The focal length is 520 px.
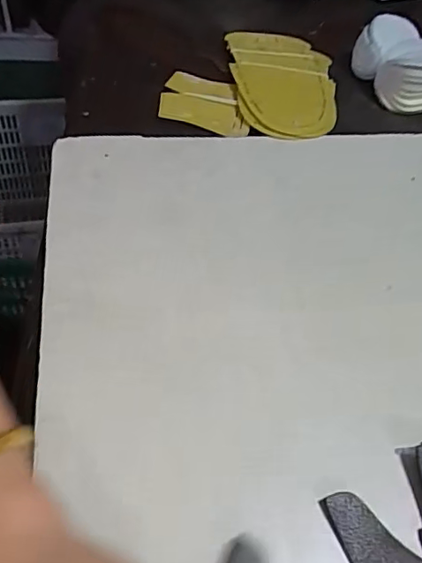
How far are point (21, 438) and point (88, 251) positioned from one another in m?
0.172

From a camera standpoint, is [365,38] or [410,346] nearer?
[410,346]

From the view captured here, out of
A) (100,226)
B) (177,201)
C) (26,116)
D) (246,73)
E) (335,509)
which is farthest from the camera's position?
(26,116)

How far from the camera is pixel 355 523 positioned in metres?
0.256

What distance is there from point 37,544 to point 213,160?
1.086 ft

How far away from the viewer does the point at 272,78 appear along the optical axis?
51.5cm

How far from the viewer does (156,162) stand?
432mm

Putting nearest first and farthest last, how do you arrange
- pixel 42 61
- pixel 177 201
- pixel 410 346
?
pixel 410 346 < pixel 177 201 < pixel 42 61

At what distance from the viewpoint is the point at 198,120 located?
472mm

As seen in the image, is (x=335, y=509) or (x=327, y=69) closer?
(x=335, y=509)

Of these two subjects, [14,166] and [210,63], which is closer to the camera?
[210,63]

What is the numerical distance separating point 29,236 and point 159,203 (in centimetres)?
70.3

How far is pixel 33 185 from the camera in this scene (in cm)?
142.4

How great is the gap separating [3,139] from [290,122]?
1.052 metres

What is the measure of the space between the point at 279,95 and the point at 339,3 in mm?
339

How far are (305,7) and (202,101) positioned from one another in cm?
32.9

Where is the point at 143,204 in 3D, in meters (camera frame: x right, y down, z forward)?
(-0.052, -0.059, 0.401)

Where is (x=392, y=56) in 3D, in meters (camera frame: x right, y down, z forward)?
(0.183, -0.227, 0.537)

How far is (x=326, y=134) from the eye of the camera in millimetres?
479

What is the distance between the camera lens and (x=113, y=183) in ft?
1.339

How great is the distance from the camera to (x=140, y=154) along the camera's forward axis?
433 millimetres

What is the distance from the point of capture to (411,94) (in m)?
0.520

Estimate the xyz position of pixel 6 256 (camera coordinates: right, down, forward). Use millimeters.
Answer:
(-412, -50, 1038)
